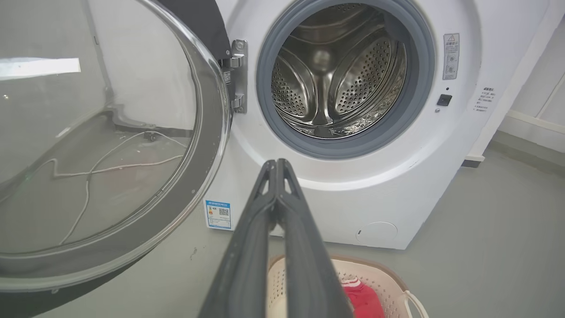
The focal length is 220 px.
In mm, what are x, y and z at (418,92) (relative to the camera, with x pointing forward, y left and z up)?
(426, -271, 120)

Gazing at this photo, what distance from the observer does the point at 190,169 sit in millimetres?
339

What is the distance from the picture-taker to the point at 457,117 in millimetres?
432

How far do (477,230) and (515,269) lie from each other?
0.160 meters

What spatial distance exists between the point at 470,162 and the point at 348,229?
0.996 meters

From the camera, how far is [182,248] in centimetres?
63.3

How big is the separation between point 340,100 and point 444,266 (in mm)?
629

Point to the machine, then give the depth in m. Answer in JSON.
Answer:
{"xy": [397, 177], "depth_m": 0.512}

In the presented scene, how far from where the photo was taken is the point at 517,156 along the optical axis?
1307mm

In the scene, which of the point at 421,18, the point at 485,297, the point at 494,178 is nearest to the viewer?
the point at 421,18

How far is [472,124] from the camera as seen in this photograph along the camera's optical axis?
430 mm

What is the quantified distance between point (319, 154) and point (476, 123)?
0.328 metres

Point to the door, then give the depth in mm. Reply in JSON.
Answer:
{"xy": [207, 26], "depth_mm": 309}

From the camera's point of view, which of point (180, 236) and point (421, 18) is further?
point (180, 236)

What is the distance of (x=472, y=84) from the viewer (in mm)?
399

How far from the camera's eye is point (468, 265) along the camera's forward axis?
657 mm

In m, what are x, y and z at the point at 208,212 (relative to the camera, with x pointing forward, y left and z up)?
(0.620, 0.211, -0.172)

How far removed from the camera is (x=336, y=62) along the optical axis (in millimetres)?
745

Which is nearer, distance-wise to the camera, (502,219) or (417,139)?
(417,139)
